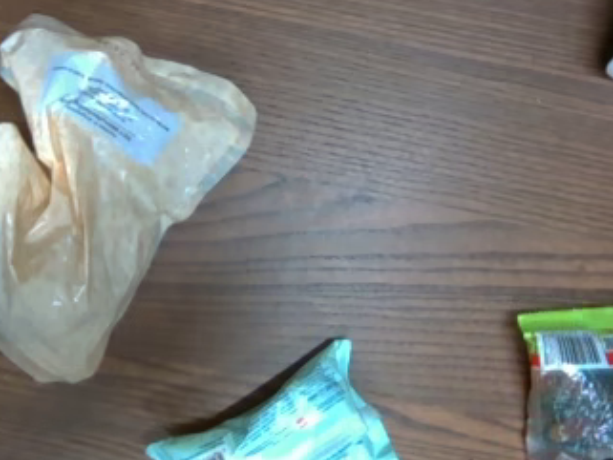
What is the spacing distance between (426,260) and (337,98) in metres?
0.112

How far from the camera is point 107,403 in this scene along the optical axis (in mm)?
357

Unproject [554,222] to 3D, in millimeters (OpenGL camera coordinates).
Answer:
(152, 4, -400)

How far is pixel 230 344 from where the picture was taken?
369 mm

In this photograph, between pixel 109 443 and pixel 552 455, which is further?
pixel 552 455

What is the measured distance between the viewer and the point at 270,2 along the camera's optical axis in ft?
1.227

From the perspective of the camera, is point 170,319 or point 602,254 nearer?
point 170,319

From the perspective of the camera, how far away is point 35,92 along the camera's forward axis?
298mm

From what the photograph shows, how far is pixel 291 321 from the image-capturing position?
0.374 meters

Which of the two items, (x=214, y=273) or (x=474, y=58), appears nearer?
(x=214, y=273)

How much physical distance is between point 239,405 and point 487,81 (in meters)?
0.248

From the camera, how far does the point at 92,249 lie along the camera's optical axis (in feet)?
1.025

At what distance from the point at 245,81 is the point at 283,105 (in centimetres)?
2.7

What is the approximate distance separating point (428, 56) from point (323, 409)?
0.218m

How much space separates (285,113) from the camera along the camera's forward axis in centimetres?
37.5

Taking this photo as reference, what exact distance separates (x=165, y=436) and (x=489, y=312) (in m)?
0.214

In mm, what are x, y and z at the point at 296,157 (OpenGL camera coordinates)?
(-7, 43, -376)

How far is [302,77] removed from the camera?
1.235 ft

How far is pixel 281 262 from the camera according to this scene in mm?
374

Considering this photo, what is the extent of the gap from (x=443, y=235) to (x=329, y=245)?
0.071m

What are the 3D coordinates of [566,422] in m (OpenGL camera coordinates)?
(0.154, -0.116, -0.377)
